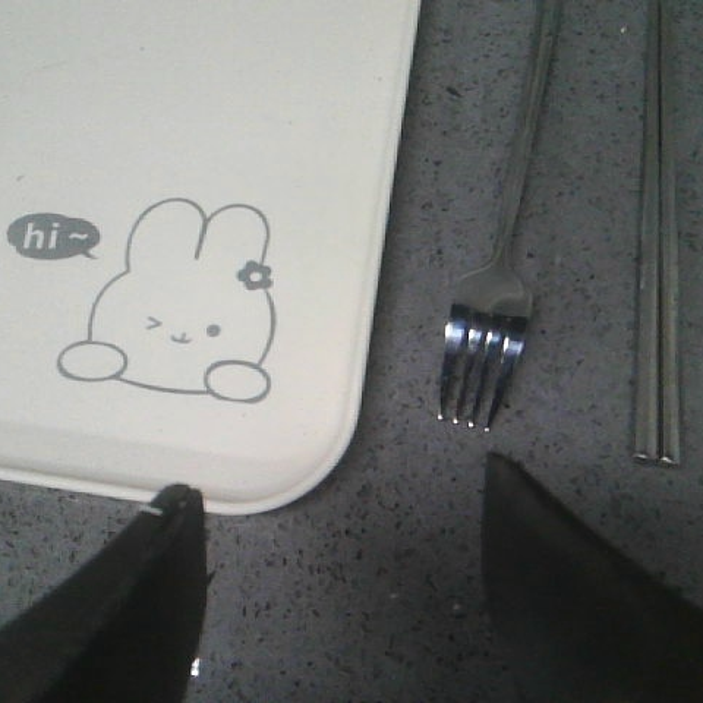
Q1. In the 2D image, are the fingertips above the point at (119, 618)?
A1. yes

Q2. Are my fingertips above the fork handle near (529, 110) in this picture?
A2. no

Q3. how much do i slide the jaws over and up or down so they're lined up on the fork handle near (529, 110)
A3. 6.8cm to the right, 5.4cm up

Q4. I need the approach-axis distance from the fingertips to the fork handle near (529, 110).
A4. 18.2cm

